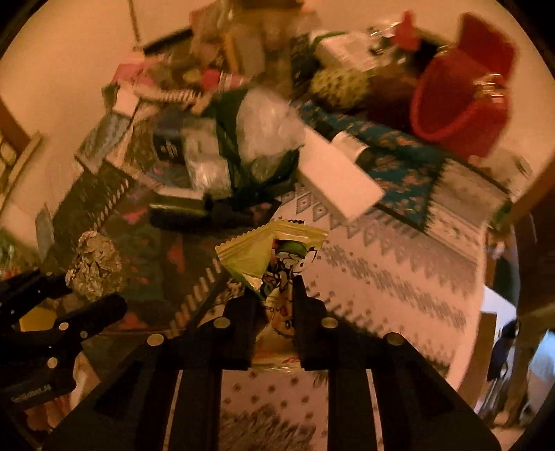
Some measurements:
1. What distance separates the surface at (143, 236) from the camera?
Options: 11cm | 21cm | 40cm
21cm
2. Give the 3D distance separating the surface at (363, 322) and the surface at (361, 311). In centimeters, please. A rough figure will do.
1cm.
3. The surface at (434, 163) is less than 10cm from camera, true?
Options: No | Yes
No
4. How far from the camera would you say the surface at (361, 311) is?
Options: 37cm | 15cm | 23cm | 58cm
15cm
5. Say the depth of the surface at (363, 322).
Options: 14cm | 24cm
14cm
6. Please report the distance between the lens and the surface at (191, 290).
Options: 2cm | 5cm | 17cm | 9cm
17cm
